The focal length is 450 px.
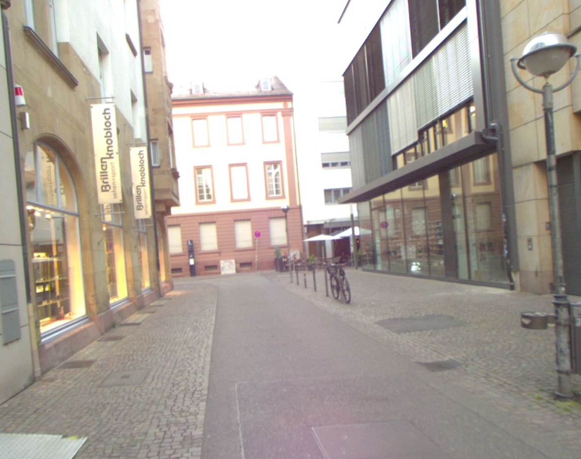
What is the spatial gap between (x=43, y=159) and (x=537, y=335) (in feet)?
27.0

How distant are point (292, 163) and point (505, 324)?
92.8 ft

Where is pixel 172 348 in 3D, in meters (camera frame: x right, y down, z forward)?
(-2.16, 2.17, 7.97)

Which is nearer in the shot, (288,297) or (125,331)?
(125,331)

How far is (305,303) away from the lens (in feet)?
46.0

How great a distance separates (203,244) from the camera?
34.8 metres

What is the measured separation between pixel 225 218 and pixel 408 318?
26214 mm

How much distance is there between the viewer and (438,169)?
1491 cm

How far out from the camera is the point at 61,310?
28.4ft

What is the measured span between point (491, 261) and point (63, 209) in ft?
39.8

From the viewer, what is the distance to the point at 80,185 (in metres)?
8.86

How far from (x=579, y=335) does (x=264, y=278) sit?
22.7 metres

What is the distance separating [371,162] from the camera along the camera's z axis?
71.1ft

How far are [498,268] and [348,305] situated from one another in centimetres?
558

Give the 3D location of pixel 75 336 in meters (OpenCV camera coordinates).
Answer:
(-3.98, 1.97, 8.00)

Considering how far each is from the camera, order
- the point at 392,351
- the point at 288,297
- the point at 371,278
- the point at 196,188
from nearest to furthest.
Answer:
the point at 392,351 < the point at 288,297 < the point at 371,278 < the point at 196,188

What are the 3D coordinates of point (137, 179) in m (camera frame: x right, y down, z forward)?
(-4.64, -1.48, 13.45)

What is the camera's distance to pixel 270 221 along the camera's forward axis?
117 ft

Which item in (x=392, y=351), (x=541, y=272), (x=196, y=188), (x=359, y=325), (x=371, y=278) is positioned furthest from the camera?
(x=196, y=188)

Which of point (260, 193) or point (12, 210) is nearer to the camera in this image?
point (12, 210)

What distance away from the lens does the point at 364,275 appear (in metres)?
22.0

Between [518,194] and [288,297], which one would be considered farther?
[288,297]

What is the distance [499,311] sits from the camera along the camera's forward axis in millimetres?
10070
